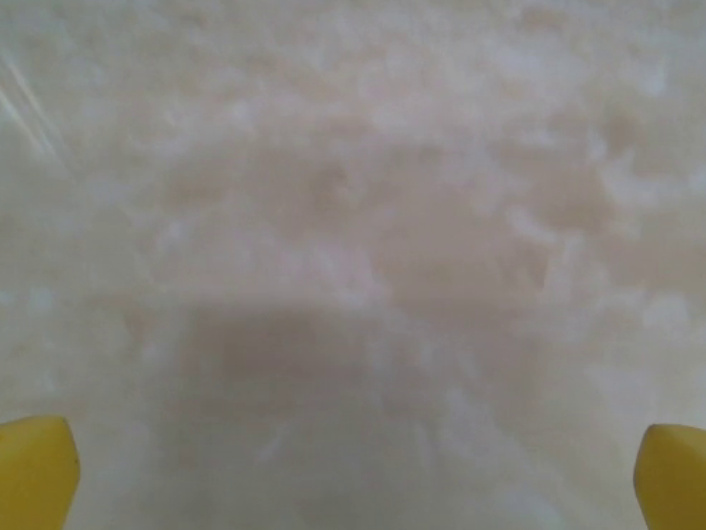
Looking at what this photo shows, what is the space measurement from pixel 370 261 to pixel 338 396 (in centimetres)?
5.9

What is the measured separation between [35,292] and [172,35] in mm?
187

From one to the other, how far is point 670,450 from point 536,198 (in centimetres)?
17.7

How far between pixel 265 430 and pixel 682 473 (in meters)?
0.14

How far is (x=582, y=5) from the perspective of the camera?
0.34 metres

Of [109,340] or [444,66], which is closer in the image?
[109,340]

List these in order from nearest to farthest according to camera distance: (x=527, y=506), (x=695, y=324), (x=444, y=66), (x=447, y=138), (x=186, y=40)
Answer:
(x=527, y=506) → (x=695, y=324) → (x=447, y=138) → (x=444, y=66) → (x=186, y=40)

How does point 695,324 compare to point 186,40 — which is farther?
point 186,40

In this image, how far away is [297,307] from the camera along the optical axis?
22.4 cm

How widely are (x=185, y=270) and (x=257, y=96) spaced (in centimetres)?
11.4

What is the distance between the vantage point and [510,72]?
302 mm

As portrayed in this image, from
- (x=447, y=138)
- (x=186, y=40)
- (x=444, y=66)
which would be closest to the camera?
(x=447, y=138)

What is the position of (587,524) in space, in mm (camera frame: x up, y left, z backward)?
(-80, -72, -175)

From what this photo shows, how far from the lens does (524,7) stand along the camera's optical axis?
13.30 inches

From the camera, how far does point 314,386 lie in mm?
205

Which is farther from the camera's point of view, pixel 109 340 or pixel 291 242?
pixel 291 242

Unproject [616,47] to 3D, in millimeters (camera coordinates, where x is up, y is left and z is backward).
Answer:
(122, -148, -311)

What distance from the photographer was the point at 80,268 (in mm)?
240

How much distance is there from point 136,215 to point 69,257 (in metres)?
0.03

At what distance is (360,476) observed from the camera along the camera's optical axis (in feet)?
0.61

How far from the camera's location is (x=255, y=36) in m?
0.33

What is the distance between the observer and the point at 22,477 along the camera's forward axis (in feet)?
0.27

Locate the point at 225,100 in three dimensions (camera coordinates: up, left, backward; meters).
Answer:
(0.088, 0.069, -0.300)
